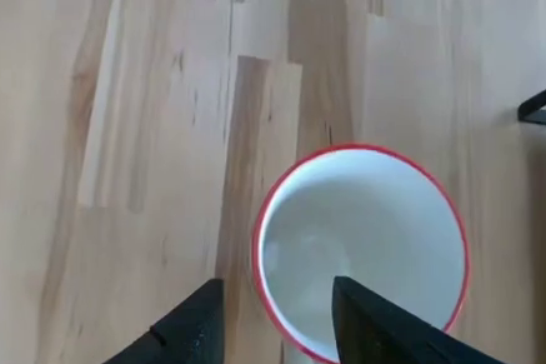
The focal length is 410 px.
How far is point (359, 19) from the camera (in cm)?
28.6
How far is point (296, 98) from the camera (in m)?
0.27
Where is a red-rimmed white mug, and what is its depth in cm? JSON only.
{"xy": [359, 220], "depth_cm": 19.4}
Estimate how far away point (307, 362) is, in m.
0.16
